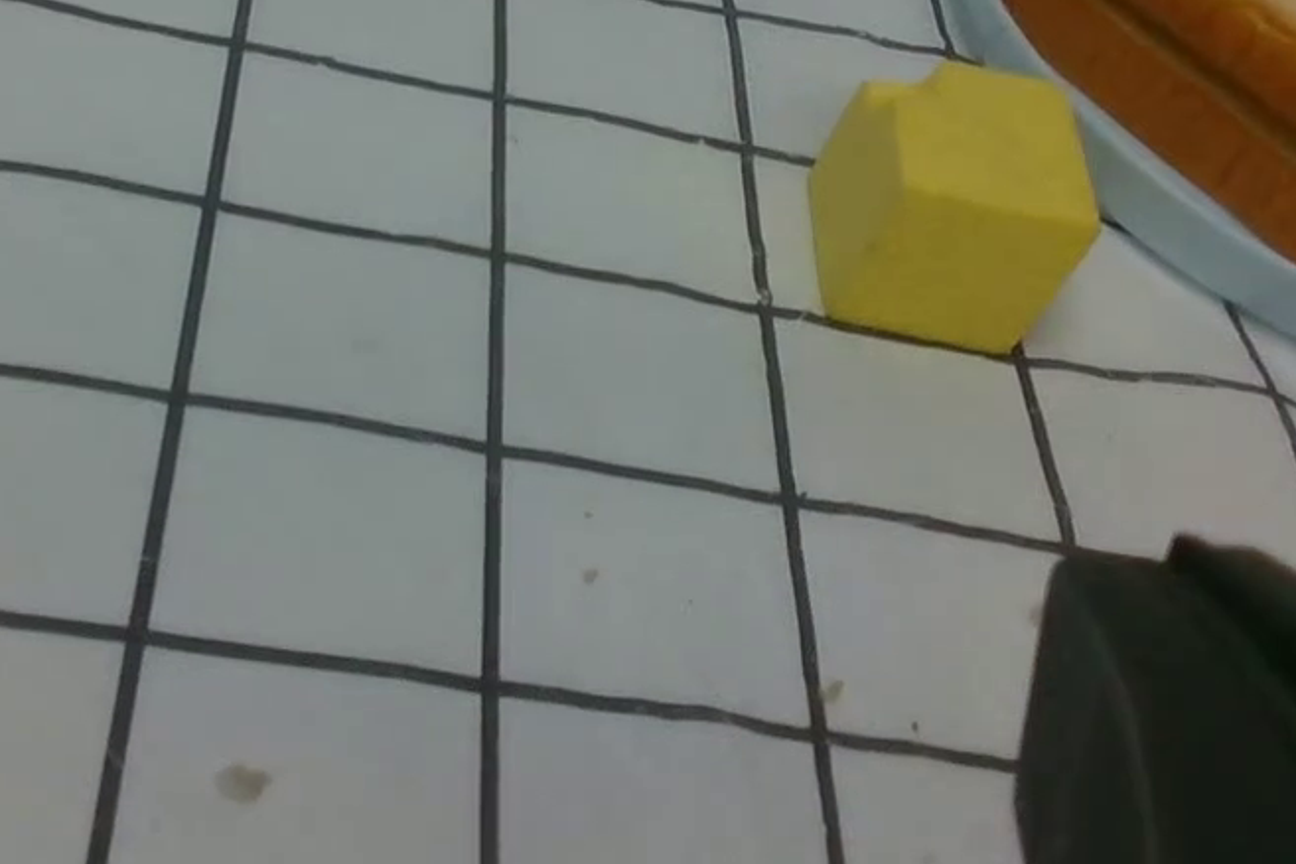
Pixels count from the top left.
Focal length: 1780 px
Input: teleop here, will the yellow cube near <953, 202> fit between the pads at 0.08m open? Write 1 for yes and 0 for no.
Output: 1
